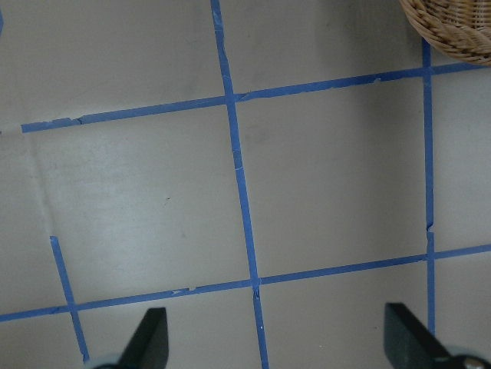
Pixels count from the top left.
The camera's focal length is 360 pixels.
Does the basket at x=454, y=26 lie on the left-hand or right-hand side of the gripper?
right
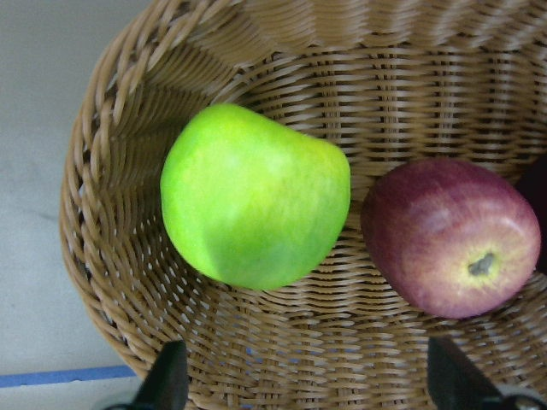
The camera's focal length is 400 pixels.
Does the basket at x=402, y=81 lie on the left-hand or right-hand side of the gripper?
right
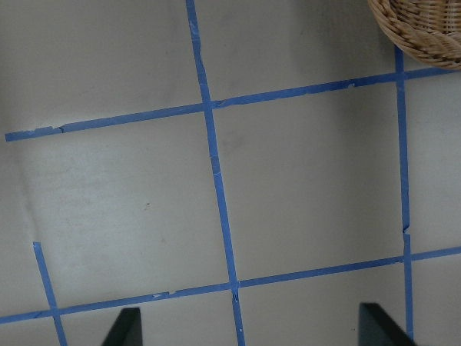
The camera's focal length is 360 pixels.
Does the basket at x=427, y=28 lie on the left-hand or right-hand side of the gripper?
right
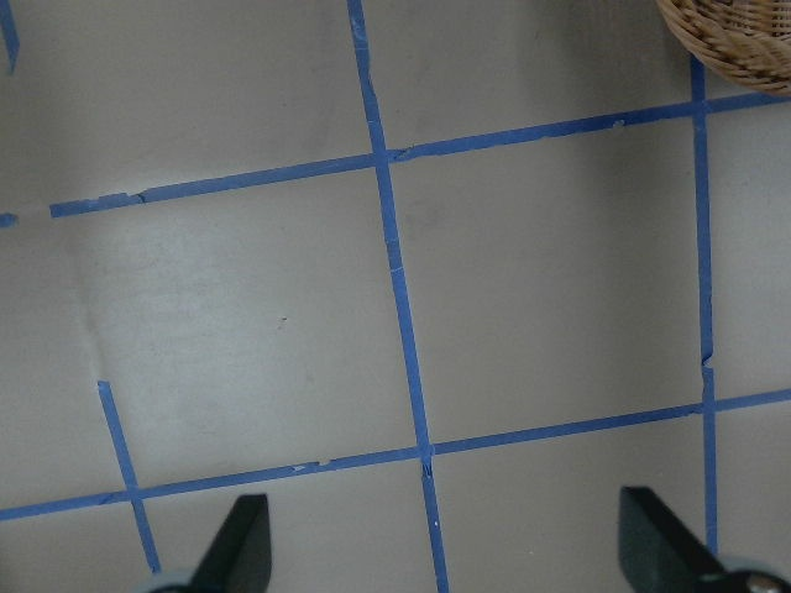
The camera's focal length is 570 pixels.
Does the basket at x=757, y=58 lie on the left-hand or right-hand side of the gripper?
right
